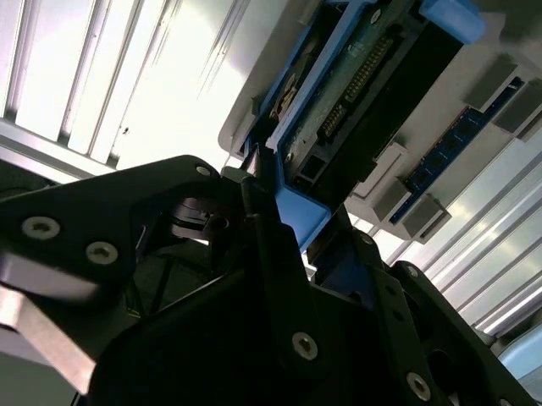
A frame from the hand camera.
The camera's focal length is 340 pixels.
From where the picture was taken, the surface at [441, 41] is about 0.091 m away.
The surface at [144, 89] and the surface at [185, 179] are 0.185 m apart.
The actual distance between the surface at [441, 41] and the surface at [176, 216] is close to 0.091 m.
